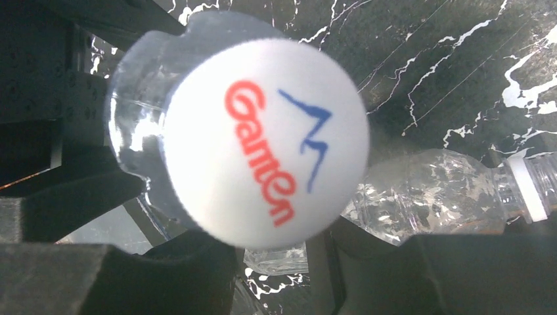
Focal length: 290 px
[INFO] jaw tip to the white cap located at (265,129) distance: 0.108m
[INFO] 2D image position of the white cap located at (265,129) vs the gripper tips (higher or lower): higher
